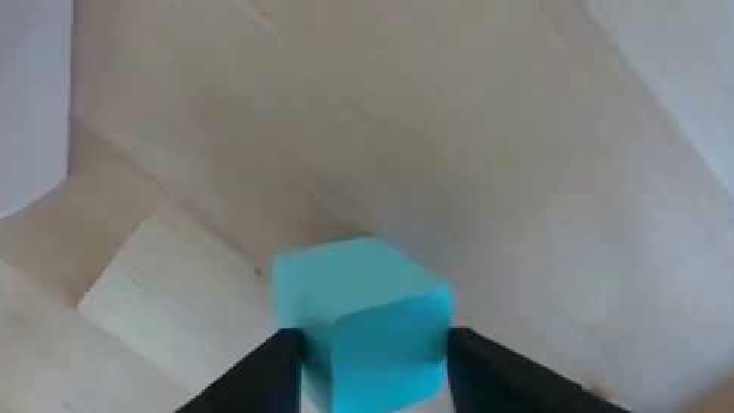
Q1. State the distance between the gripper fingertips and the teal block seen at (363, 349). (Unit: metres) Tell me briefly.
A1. From the end effector fingertips to the teal block seen at (363, 349) it is 0.010 metres.

